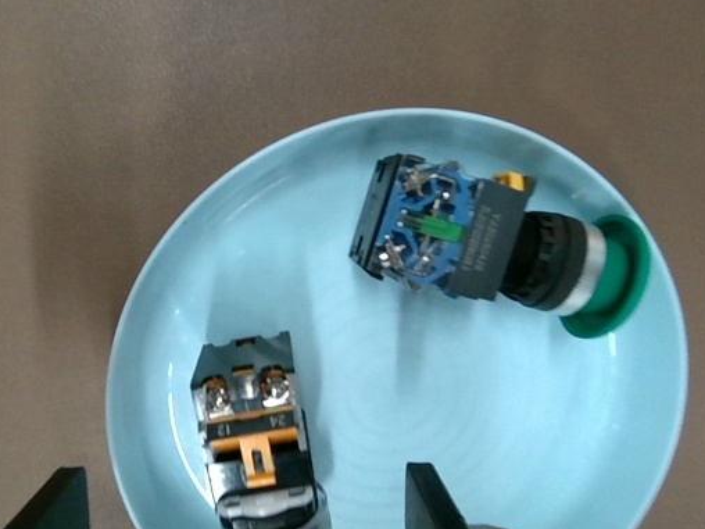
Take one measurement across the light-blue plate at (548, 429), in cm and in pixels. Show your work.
True size ~ 17.9 cm
Opposite edges: (111, 354), (686, 354)
Size in the image = 686 - 111 = 575 px
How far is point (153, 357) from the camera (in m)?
0.173
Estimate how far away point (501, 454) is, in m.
0.194
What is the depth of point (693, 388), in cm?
19.8
